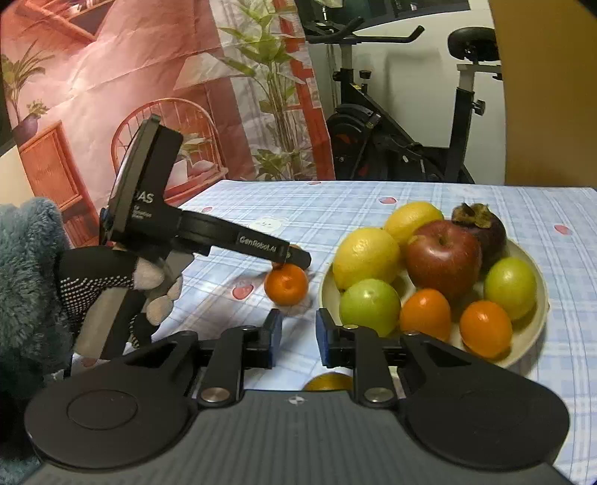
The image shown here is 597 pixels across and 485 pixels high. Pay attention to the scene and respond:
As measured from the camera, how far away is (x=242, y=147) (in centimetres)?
105.1

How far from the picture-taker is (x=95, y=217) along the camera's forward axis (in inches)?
32.15

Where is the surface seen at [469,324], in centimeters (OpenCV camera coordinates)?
(11.6, 5.2, 15.6)

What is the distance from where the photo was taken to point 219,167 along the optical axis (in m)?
1.031

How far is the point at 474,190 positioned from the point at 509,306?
294mm

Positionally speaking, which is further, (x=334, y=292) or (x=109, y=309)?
(x=334, y=292)

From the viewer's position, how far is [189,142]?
0.929m

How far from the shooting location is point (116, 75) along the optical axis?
0.682 m

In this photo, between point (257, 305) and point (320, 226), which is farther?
point (320, 226)

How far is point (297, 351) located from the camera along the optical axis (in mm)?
213

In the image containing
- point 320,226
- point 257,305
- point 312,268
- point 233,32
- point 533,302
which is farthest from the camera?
point 233,32

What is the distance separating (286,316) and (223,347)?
169 millimetres

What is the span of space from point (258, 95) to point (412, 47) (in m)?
0.770

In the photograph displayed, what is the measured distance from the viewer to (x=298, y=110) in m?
1.113

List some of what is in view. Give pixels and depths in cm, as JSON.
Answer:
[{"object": "exercise bike", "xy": [392, 142], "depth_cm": 85.2}]

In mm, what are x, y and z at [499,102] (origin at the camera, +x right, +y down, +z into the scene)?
(834, -598, 802)

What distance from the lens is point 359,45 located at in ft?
3.939

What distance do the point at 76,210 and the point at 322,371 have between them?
3.322 ft
